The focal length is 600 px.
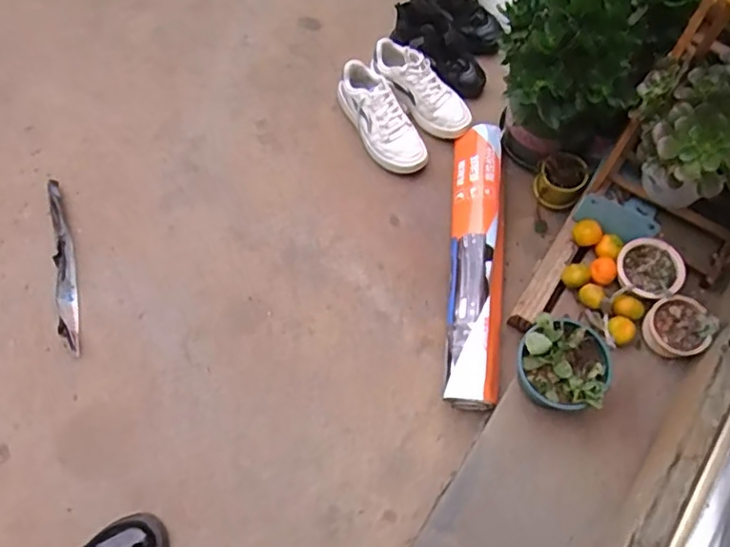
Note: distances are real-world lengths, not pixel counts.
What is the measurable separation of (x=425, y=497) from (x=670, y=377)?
0.469 metres

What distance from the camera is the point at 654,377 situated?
3.385 ft

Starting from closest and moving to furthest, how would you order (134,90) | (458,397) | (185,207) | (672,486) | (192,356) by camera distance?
(672,486)
(458,397)
(192,356)
(185,207)
(134,90)

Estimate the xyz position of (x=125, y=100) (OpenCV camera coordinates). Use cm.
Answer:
(-56.7, -40.9, 141.2)

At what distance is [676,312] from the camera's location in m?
1.021

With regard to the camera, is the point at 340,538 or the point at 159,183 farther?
the point at 159,183

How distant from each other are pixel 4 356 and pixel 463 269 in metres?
0.910

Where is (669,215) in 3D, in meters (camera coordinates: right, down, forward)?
(0.582, -0.110, 1.141)

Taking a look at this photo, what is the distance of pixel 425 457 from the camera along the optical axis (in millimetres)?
1070

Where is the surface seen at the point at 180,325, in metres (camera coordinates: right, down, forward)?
(-0.366, 0.103, 1.186)

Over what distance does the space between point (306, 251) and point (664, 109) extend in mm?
691

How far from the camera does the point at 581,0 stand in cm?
92.4

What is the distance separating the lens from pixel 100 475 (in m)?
1.084

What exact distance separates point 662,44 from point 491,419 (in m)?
0.701

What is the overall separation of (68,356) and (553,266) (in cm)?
94.7

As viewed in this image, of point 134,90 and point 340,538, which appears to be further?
point 134,90

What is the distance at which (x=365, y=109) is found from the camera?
1.252 m

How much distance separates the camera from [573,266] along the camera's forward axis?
3.581 feet

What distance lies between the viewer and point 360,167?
1283 millimetres

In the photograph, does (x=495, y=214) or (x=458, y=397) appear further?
(x=495, y=214)

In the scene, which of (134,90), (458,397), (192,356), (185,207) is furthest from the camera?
(134,90)

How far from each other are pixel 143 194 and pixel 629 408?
104.3cm

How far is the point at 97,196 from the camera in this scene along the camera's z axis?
50.56 inches
